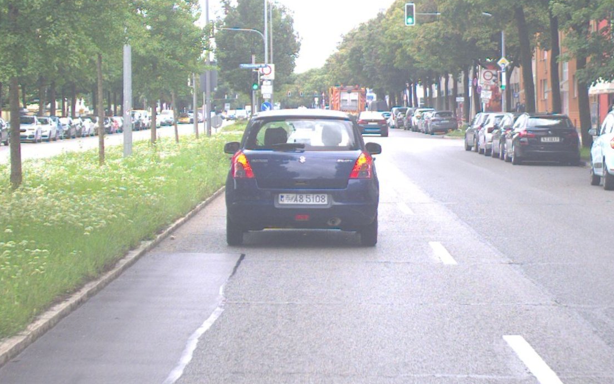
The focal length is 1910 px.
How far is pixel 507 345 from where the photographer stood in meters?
12.2

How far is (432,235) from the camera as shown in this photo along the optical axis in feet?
73.7

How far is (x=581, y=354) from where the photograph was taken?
1172 centimetres

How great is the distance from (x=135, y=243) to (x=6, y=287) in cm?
490

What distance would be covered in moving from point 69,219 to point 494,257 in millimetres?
4301

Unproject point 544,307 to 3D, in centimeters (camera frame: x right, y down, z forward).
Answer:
(180, 87, 1445)

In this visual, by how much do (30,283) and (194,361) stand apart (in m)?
2.13

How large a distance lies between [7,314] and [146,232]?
7.70 m

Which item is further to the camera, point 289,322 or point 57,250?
point 57,250

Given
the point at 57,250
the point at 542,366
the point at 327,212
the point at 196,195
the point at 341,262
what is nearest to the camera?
the point at 542,366

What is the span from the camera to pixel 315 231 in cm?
1994

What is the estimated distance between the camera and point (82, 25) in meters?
25.7

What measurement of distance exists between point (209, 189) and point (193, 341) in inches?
576

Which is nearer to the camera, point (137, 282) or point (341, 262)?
point (137, 282)

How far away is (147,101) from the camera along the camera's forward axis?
4201 cm

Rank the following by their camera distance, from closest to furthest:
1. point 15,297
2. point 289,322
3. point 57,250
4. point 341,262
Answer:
point 15,297 < point 289,322 < point 57,250 < point 341,262

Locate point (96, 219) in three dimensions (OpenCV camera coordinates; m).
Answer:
(-2.11, 0.27, 19.18)

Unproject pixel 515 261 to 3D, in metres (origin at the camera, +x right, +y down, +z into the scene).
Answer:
(2.06, 0.69, 18.95)

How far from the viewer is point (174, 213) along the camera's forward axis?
71.9 feet

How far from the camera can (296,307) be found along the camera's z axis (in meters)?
14.3

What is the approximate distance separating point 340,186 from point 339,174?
125mm

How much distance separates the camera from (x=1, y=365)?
34.6 feet

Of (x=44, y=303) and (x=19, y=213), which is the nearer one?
(x=44, y=303)
